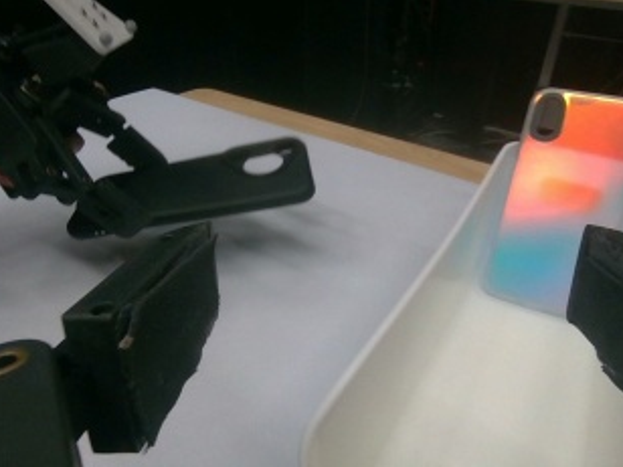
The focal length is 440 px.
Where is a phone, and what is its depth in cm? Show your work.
Position in the image: (587, 128)
Endpoints: (536, 307), (596, 95)
Apparent size = √((596 − 536)² + (307 − 95)²) = 220 px
Physical size ≈ 14.4 cm
Distance from the camera = focal length × physical size ÷ apparent size = 440 × 14.4 ÷ 220 = 28.8 cm
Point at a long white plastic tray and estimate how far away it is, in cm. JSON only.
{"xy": [474, 387], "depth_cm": 24.8}
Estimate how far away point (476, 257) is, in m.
0.302
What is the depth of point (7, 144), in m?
0.234
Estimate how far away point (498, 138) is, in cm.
211.9
